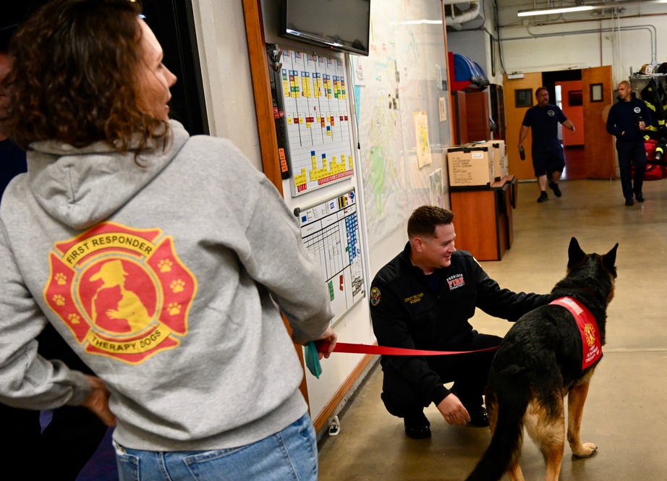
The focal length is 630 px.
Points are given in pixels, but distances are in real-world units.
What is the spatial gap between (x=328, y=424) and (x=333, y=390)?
16 cm

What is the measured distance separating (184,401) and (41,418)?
295cm

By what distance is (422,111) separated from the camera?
17.1ft

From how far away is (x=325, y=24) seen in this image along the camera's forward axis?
2.94 m

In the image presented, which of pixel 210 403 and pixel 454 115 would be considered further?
pixel 454 115

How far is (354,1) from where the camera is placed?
3223 millimetres

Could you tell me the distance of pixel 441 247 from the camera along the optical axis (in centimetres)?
265

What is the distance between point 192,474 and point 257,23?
1927 mm

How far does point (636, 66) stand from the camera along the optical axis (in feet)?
40.6

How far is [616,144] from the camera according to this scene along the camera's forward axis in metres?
9.00

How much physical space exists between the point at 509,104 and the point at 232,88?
1184 centimetres

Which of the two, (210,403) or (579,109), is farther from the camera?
(579,109)

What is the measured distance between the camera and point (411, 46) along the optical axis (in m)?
5.01

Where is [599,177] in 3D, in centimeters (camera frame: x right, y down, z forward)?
(520, -123, 1235)

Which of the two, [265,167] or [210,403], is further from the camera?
[265,167]

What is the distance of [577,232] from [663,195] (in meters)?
3.00

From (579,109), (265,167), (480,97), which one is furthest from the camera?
(579,109)

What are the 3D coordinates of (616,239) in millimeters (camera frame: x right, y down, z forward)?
(3023, -16, 6730)

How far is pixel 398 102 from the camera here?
14.8 feet

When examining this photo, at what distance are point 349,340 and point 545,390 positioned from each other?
4.78 ft

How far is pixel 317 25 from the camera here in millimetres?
2851

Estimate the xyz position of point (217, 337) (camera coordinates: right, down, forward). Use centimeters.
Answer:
(-18, 15, 96)

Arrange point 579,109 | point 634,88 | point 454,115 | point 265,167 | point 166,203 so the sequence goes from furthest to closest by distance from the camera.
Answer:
point 579,109 → point 634,88 → point 454,115 → point 265,167 → point 166,203
